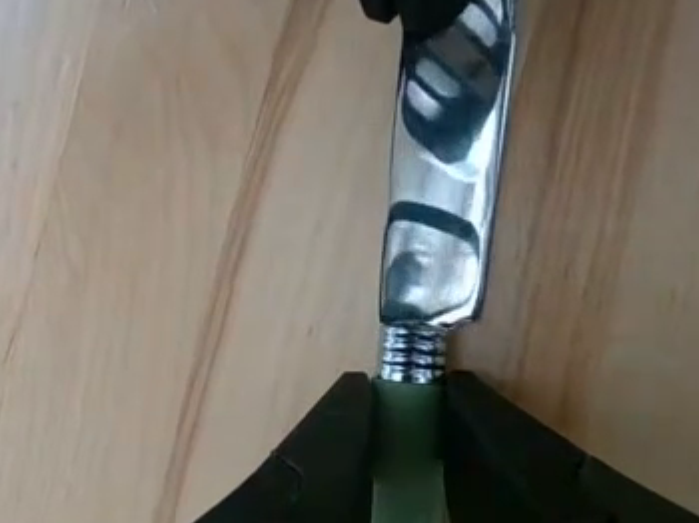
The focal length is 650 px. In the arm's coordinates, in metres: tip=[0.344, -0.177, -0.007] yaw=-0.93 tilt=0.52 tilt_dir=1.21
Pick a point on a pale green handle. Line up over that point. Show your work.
Pale green handle: at (408, 482)
Where the gripper would land: (400, 409)
Gap right in the image ≈ 0.003 m
Gap up in the image ≈ -0.010 m
Image right, in the arm's axes = (cos(yaw), sin(yaw)) = (cos(-0.93), sin(-0.93)) = (0.598, -0.802)
Image up, in the arm's axes = (-sin(yaw), cos(yaw)) = (0.802, 0.598)
Move = gap right × image right + gap up × image up = 0.003 × (0.598, -0.802) + (-0.010) × (0.802, 0.598) = (-0.006, -0.008) m
Goal = tip + move = (0.344, -0.177) + (-0.006, -0.008) = (0.338, -0.185) m
Distance to move = √((-0.006)² + (-0.008)²) = 0.010 m
Lined up before the move (within 0.02 m)? 0.010 < 0.02, so yes
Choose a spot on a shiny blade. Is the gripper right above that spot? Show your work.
Shiny blade: at (446, 192)
Where the gripper would land: (400, 409)
Gap right in the image ≈ 0.010 m
Gap up in the image ≈ 0.034 m
Image right, in the arm's axes = (cos(yaw), sin(yaw)) = (cos(-0.93), sin(-0.93)) = (0.598, -0.802)
Image up, in the arm's axes = (-sin(yaw), cos(yaw)) = (0.802, 0.598)
Move = gap right × image right + gap up × image up = 0.010 × (0.598, -0.802) + 0.034 × (0.802, 0.598) = (0.033, 0.012) m
Goal = tip + move = (0.344, -0.177) + (0.033, 0.012) = (0.377, -0.165) m
Distance to move = √(0.033² + 0.012²) = 0.035 m
Lined up (within 0.02 m)? 0.035 ≥ 0.02, so no
